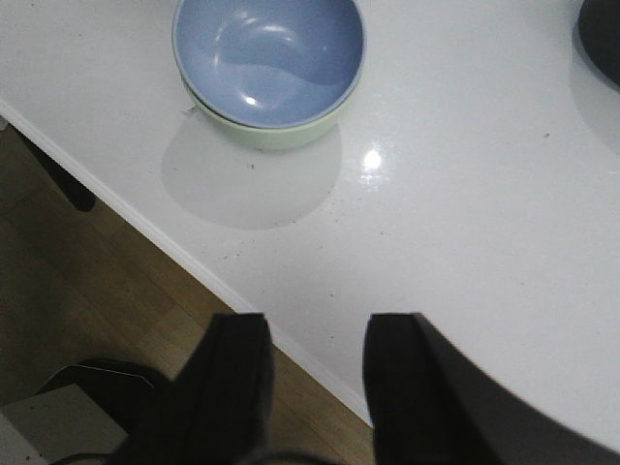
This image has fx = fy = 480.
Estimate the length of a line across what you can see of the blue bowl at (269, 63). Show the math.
Physical span ≈ 12.8 cm
Edges: (177, 63), (360, 63)
Span in the image = 360 − 177 = 183 px
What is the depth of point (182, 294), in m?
1.148
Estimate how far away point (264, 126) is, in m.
0.322
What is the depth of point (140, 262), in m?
1.180
